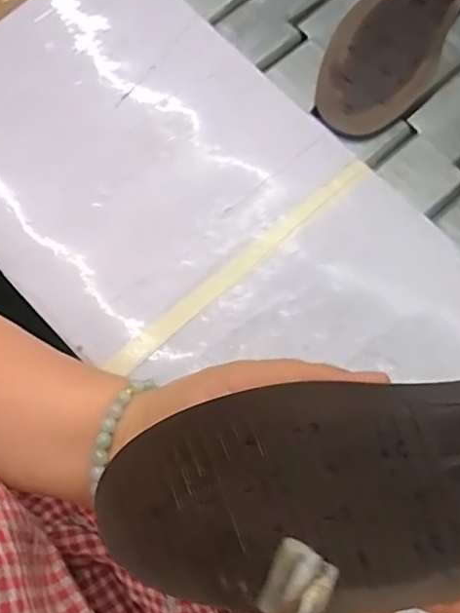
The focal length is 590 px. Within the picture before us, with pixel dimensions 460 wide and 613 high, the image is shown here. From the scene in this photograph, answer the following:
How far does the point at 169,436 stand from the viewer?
0.750 feet

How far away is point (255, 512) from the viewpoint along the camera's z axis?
22.3cm

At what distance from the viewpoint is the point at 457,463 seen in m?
0.207

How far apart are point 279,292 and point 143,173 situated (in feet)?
0.442

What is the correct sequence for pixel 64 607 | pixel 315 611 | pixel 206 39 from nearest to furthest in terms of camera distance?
1. pixel 315 611
2. pixel 64 607
3. pixel 206 39

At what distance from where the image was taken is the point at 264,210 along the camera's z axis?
1.424 feet

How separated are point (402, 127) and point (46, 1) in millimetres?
304

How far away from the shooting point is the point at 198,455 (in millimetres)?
228

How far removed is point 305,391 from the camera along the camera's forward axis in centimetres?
21.6

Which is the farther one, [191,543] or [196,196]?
[196,196]

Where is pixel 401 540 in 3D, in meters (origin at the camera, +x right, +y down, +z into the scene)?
(0.062, 0.086, 0.211)

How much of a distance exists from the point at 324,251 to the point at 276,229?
37mm

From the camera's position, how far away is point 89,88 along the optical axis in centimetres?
46.1

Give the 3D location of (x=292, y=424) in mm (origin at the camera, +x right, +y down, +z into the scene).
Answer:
(23, 45, 219)

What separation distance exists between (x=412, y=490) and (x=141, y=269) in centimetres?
25.6

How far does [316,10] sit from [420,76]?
11.0 centimetres

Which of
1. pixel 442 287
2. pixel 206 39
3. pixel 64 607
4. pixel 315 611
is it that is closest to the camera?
pixel 315 611

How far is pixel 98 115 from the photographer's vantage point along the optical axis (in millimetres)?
453

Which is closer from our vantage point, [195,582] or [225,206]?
[195,582]

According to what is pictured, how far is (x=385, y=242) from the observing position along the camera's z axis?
0.430m

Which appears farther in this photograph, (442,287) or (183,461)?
(442,287)

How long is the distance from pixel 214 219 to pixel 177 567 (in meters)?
0.261

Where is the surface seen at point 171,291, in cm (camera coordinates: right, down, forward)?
(-4.1, -0.9, 40.8)
